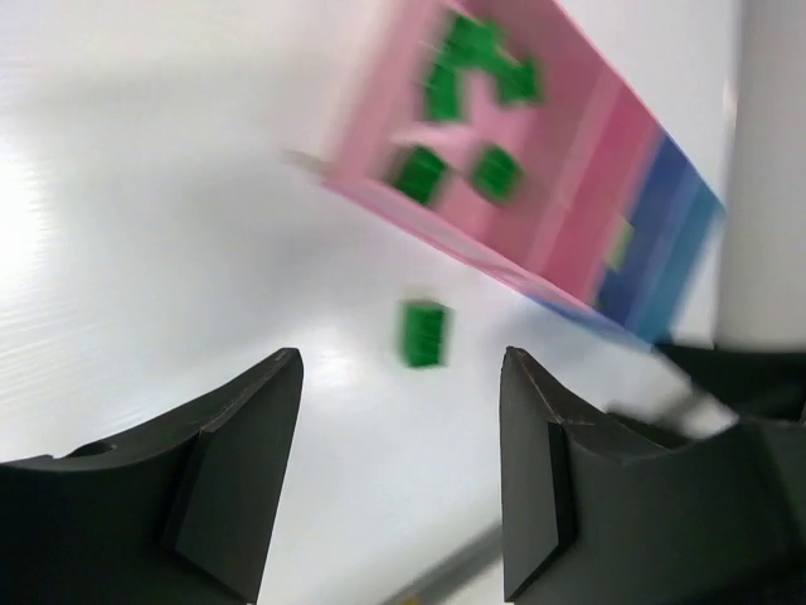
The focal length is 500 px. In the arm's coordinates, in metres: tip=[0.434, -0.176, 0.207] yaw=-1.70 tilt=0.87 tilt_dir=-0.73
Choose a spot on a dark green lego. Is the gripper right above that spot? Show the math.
Dark green lego: pixel (496, 173)
Spot straight below the gripper: (221, 280)
Offset right in the image ≈ 0.212 m
Offset up in the image ≈ 0.072 m
Image right, in the arm's axes = (cos(yaw), sin(yaw)) = (cos(-1.70), sin(-1.70)) = (-0.129, -0.992)
Image up, in the arm's axes = (-sin(yaw), cos(yaw)) = (0.992, -0.129)
Move = offset right × image right + offset up × image up = 0.212 × (-0.129, -0.992) + 0.072 × (0.992, -0.129) = (0.044, -0.220) m
Target = tip + move = (0.434, -0.176) + (0.044, -0.220) = (0.478, -0.396) m
Length of the move = √(0.044² + (-0.220)²) = 0.224 m
Lined up (within 0.02 m)? 0.224 ≥ 0.02, so no
